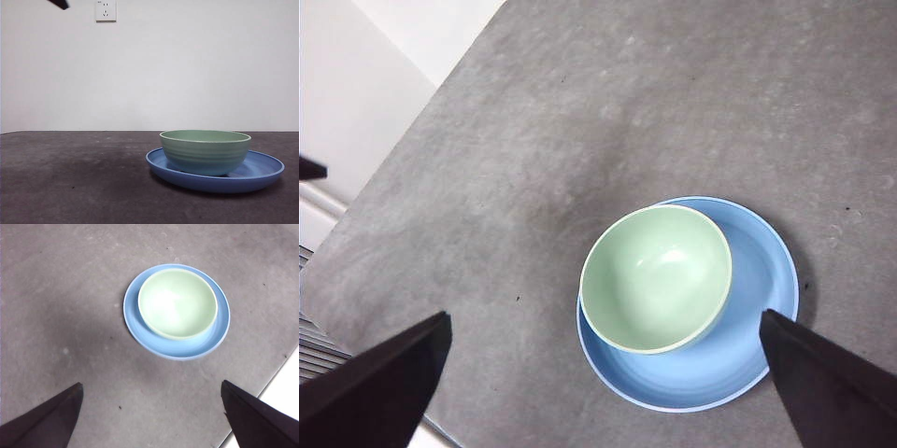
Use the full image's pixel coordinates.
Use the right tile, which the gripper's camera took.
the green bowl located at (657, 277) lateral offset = right: 2.0 inches
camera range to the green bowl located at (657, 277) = 16.3 inches
